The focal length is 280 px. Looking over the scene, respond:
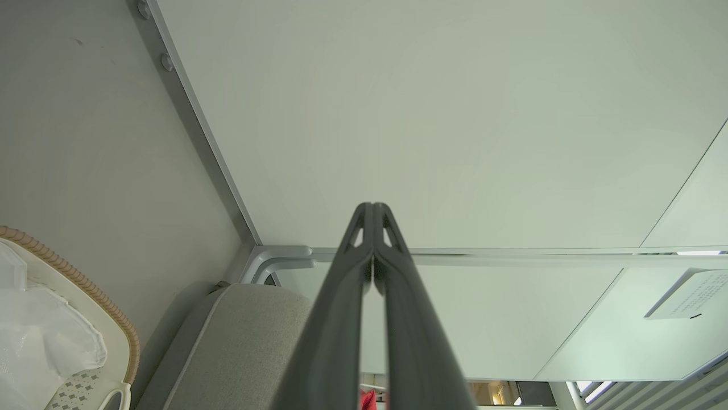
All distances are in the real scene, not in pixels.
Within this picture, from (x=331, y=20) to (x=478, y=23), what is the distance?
271mm

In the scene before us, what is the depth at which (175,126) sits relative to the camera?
0.674 metres

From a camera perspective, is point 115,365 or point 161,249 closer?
point 115,365

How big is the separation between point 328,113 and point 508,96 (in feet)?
1.255

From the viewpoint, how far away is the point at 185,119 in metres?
0.707

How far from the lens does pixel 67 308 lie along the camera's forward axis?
323 millimetres

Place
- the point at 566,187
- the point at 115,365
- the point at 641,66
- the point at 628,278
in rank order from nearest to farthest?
the point at 115,365, the point at 641,66, the point at 566,187, the point at 628,278

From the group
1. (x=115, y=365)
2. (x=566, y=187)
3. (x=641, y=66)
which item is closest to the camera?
(x=115, y=365)

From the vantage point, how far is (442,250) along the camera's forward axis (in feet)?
2.758

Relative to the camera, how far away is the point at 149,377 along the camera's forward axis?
556 millimetres

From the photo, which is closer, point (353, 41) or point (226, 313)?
point (353, 41)

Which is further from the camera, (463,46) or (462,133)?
(462,133)

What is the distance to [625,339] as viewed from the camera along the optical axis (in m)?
1.020

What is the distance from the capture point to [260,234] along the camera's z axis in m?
0.852

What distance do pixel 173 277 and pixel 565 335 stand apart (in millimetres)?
1313

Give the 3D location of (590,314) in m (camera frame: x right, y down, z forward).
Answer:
(0.789, 0.338, 0.943)

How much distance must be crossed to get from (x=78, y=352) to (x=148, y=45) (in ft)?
2.066

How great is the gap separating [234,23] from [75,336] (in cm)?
57.5

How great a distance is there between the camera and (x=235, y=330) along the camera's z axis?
627mm

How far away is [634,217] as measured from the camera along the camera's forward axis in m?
0.720

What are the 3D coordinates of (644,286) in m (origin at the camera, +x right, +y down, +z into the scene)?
(0.889, 0.220, 0.843)

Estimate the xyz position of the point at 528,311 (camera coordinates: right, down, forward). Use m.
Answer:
(0.570, 0.329, 0.954)

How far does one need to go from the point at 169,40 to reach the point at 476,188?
0.753 meters
